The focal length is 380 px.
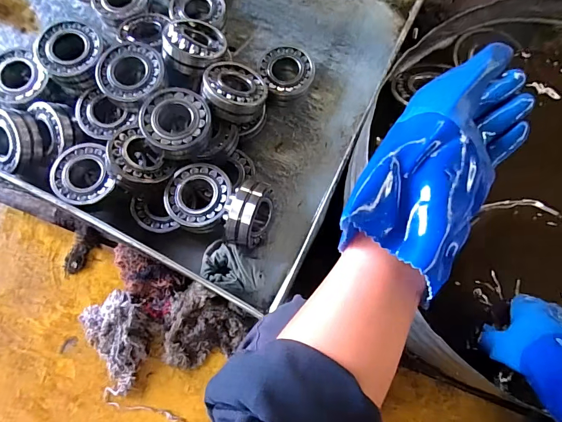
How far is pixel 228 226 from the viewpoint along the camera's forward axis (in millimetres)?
601

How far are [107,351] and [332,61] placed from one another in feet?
2.378

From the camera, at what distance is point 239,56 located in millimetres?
778

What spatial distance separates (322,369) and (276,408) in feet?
0.123

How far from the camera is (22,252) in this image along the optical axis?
76.9 centimetres

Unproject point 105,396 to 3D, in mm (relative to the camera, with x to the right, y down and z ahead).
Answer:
(-335, 354, 717)

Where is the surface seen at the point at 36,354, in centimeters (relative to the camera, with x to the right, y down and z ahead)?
(-48.2, 28.2, 73.8)

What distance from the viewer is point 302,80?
725mm

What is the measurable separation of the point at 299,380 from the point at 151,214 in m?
0.489

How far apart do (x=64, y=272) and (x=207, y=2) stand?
0.618 m

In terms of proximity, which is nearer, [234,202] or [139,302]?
[234,202]

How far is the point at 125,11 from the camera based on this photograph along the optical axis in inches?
29.00

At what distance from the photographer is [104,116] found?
2.237ft

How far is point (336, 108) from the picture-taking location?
0.756 m

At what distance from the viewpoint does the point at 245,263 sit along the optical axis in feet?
2.036

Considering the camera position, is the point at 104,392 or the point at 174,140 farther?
the point at 104,392

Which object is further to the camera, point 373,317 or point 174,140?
point 174,140

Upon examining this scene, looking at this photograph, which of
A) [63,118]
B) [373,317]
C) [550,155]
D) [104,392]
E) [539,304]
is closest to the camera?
[373,317]

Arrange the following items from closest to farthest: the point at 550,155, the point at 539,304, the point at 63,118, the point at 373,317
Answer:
the point at 373,317 < the point at 539,304 < the point at 550,155 < the point at 63,118

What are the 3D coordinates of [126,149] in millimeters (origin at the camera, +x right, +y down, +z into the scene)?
(-249, -100, 607)

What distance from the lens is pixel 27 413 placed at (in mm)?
717

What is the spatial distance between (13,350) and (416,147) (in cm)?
84.8

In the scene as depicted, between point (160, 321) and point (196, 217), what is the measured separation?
263 millimetres
